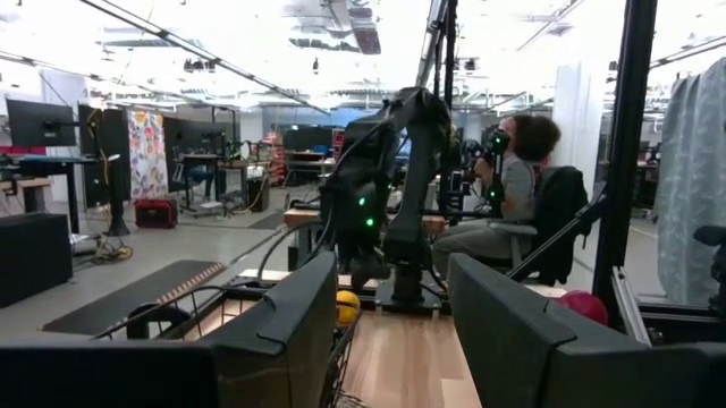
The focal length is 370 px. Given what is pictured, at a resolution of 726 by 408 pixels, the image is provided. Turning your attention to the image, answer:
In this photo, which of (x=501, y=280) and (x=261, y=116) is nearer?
(x=501, y=280)

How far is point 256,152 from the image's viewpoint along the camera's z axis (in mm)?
5468

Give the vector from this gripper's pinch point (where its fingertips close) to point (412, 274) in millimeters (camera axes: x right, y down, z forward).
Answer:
(80, 111, 595)

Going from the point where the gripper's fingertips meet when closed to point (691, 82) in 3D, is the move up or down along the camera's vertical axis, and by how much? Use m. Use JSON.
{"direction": "up", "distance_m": 0.932}

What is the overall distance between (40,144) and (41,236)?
4.054 feet

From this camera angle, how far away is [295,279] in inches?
3.36

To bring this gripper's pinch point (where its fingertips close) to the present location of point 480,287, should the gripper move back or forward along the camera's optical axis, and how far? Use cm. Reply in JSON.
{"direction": "back", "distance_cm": 2.8}

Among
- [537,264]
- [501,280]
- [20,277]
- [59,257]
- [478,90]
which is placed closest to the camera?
[501,280]

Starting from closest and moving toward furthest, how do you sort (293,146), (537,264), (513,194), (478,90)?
1. (537,264)
2. (513,194)
3. (478,90)
4. (293,146)

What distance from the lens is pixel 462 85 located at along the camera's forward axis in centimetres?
493.8

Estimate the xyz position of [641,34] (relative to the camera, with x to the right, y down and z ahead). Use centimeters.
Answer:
(45.3, -28.3, 59.5)

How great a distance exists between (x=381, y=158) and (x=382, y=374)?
12.11 inches

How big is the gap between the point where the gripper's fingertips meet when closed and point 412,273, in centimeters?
60.9

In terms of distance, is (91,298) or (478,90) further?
(478,90)

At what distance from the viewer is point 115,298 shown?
8.644 feet

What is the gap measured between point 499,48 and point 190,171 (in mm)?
4582

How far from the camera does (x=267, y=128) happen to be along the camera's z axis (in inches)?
221.89

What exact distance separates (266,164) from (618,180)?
518.8 cm

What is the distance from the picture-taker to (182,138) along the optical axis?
5301 millimetres

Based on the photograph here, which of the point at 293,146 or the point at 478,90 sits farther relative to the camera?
the point at 293,146

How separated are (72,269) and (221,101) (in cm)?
327.2

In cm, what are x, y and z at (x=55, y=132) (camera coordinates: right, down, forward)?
(-304.0, -73.4, 355.5)

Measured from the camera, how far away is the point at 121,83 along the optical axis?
5.093 m

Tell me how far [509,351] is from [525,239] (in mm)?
1871

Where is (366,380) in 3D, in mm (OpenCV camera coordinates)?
(2, 236, 498)

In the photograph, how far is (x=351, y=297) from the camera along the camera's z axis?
68.9 centimetres

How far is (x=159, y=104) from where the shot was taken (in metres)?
5.390
